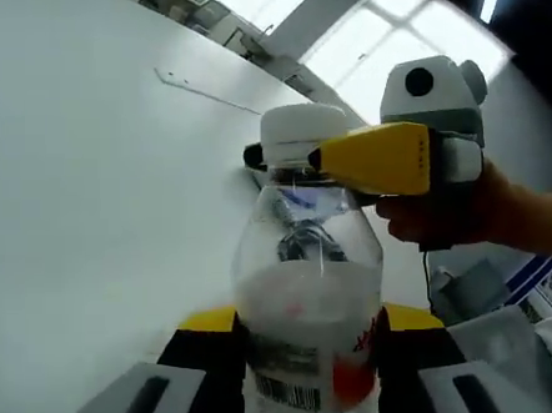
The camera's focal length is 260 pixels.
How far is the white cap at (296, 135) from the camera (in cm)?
9.0
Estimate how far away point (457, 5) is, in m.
2.07
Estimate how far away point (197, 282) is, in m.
0.16
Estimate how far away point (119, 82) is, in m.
0.24
